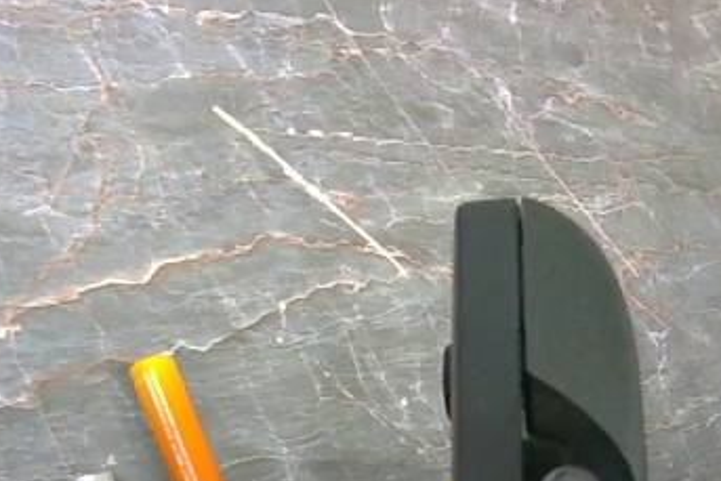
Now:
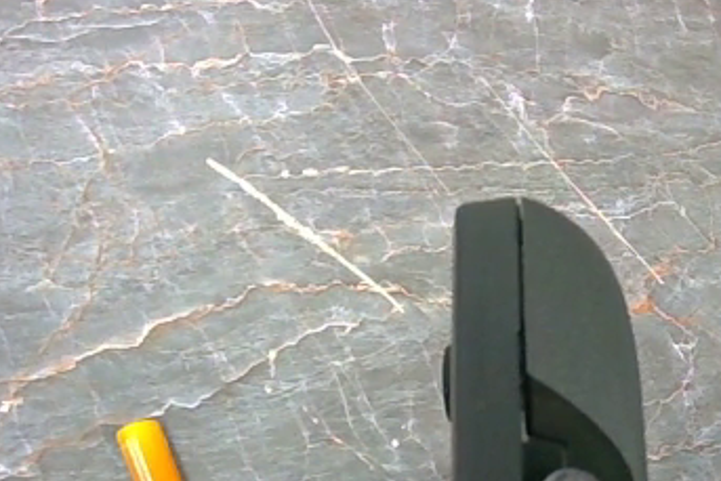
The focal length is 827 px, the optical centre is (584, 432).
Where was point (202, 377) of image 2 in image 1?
[213, 321]
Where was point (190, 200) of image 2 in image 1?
[197, 144]
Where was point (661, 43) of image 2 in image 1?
[626, 61]
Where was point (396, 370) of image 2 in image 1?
[402, 332]
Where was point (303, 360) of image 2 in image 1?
[314, 313]
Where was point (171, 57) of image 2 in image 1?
[175, 2]
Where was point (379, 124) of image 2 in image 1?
[380, 98]
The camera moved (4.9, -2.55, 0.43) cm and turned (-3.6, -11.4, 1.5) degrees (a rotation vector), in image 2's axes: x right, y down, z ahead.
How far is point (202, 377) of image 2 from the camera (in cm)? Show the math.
Match in image 1: (213, 321)
Lens distortion: small
With the camera's turn undone = (213, 321) rotated by (3.6, 11.4, -1.5) degrees = (391, 284)
Parallax in x = 391 − 202 = 189 px
Pixels from centre = 391 − 584 = -193 px
Depth = (focal length × move right − pixels from centre × move ahead) ÷ parallax = (827 × 4.9 − (-193) × 0.43) ÷ 189 = (4052.3 − (-82.99)) ÷ 189 = 4135.29 ÷ 189 = 21.9 cm
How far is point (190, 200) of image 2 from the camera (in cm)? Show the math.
Match in image 1: (197, 144)
Lens distortion: small
With the camera's turn undone = (197, 144) rotated by (3.6, 11.4, -1.5) degrees = (369, 115)
Parallax in x = 369 − 190 = 179 px
Pixels from centre = 369 − 584 = -215 px
Depth = (focal length × move right − pixels from centre × move ahead) ÷ parallax = (827 × 4.9 − (-215) × 0.43) ÷ 179 = (4052.3 − (-92.45)) ÷ 179 = 4144.75 ÷ 179 = 23.2 cm
